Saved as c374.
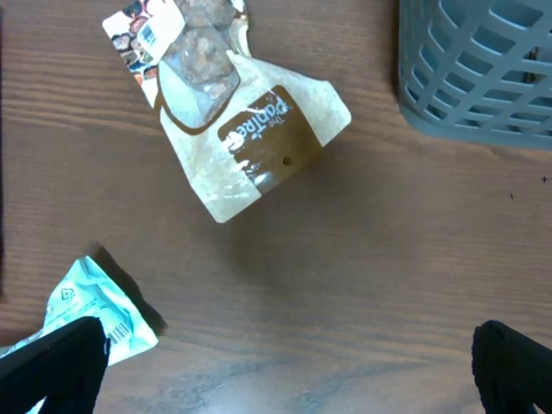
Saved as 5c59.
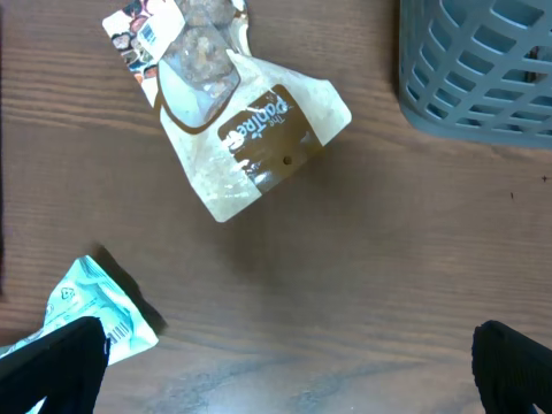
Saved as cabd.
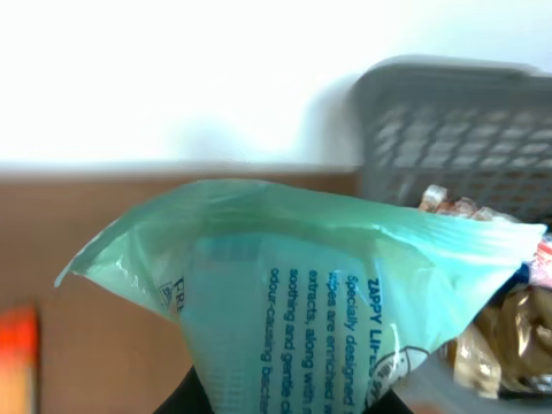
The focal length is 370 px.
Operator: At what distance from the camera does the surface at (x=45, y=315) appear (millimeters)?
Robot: 503
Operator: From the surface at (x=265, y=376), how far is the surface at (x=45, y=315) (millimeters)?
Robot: 547
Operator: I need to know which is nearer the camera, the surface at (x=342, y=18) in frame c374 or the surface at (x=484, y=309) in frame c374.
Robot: surface at (x=484, y=309) in frame c374
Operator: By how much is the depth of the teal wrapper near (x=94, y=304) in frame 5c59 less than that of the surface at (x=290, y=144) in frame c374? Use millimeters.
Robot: 45
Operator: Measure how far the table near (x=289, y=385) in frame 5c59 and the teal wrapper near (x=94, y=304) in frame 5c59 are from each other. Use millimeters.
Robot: 155
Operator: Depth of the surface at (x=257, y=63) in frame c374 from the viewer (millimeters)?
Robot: 307
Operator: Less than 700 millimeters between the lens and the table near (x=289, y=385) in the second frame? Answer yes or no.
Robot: yes
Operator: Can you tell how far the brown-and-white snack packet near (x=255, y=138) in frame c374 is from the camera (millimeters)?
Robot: 309
